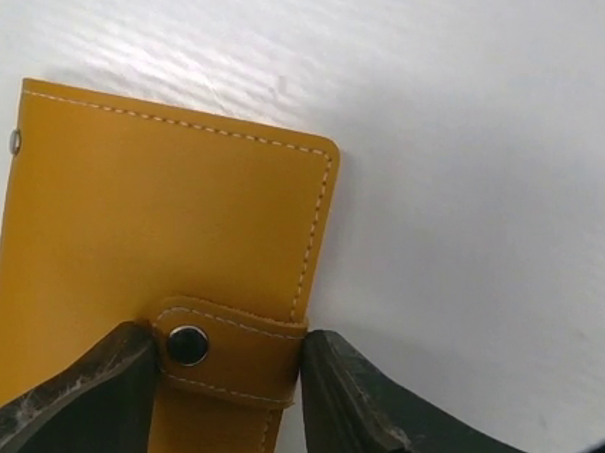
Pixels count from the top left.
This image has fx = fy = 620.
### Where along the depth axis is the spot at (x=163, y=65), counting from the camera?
It's roughly 156 mm from the lens.

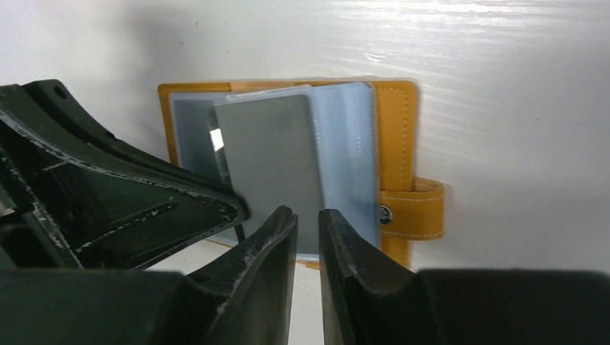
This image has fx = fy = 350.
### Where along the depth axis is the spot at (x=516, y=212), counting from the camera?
It's roughly 140 mm from the lens.

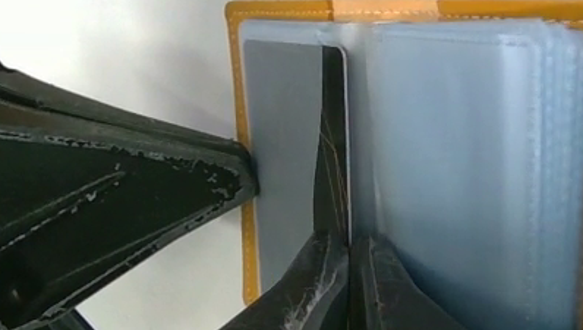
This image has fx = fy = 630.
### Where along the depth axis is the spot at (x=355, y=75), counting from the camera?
It's roughly 138 mm from the lens.

